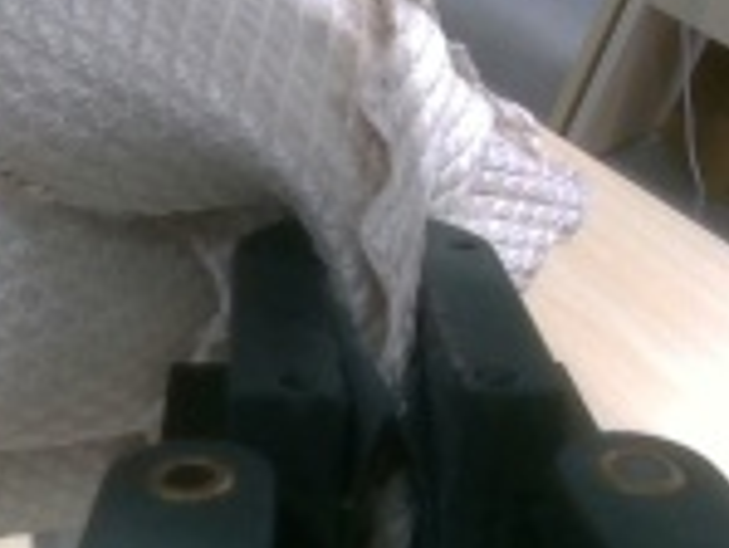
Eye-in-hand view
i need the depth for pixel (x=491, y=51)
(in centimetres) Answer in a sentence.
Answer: The camera sees pixel (x=491, y=51) at a depth of 223.9cm.
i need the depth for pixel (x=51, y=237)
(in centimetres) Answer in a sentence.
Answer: The camera sees pixel (x=51, y=237) at a depth of 9.8cm.
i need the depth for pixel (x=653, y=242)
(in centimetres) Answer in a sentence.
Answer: The camera sees pixel (x=653, y=242) at a depth of 50.3cm.
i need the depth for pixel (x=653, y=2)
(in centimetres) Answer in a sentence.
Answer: The camera sees pixel (x=653, y=2) at a depth of 172.8cm.
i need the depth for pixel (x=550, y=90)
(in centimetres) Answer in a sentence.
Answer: The camera sees pixel (x=550, y=90) at a depth of 216.1cm.
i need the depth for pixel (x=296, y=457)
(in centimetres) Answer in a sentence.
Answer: The camera sees pixel (x=296, y=457) at a depth of 7.5cm.
